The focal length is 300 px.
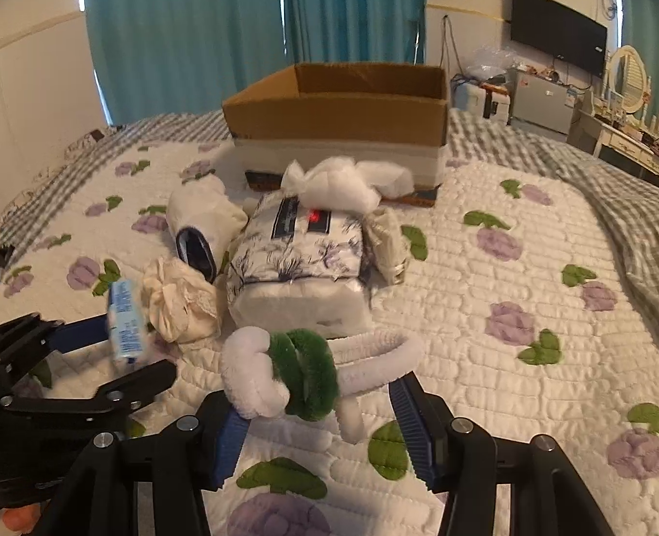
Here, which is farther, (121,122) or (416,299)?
(121,122)

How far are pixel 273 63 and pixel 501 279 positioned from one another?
6.163ft

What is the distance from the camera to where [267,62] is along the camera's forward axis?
1451 millimetres

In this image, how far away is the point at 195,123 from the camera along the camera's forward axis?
541 millimetres

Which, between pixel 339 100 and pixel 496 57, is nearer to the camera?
pixel 339 100

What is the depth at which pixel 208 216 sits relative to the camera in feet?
0.80

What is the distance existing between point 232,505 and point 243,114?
0.30 m

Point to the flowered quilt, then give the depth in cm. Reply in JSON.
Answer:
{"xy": [542, 399], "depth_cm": 13.9}

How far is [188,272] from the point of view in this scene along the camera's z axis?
202 mm

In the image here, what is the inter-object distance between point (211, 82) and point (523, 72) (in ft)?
5.18

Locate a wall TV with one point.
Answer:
(557, 31)

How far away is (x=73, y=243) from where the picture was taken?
0.883 ft

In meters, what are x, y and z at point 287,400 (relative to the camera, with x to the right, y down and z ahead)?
(-0.013, 0.042, 0.088)

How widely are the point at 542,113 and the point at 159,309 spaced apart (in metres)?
1.85

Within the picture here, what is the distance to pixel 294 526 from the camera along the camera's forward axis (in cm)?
10.2

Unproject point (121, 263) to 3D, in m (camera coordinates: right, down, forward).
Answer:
(-0.207, -0.008, 0.246)

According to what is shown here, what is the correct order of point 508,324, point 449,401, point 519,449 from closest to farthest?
1. point 519,449
2. point 449,401
3. point 508,324

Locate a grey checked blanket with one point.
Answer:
(639, 216)

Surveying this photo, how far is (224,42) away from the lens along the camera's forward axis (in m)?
1.07

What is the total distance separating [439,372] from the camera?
6.34 inches
